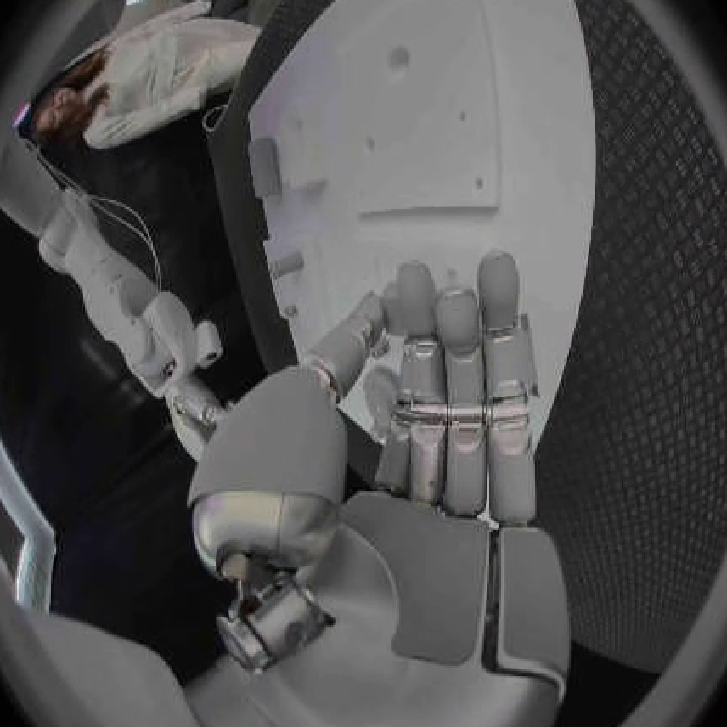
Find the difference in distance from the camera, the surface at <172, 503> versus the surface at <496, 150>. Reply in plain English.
The surface at <172, 503> is farther by 28.1 inches.

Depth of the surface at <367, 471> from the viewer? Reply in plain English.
It's 15.8 inches away.

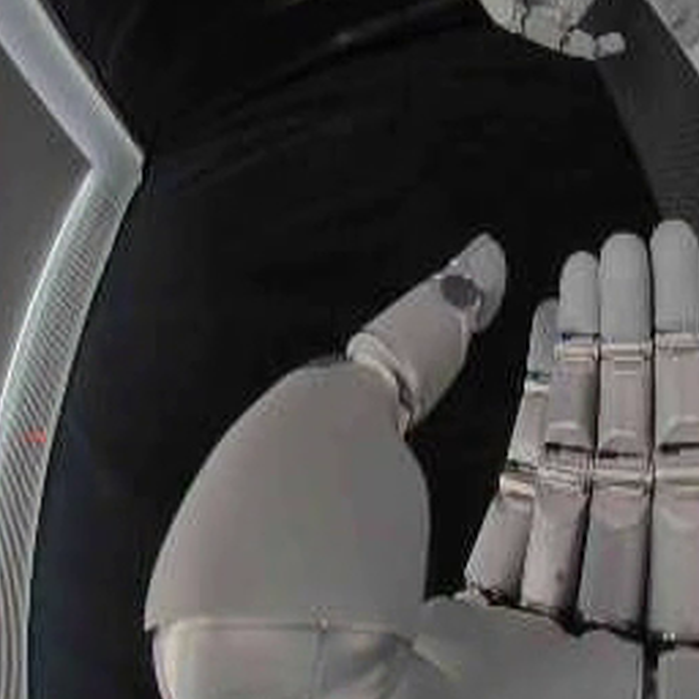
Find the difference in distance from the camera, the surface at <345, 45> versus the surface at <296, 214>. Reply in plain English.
The surface at <345, 45> is farther by 10.4 inches.

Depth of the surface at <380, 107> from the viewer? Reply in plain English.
It's 43.7 inches away.

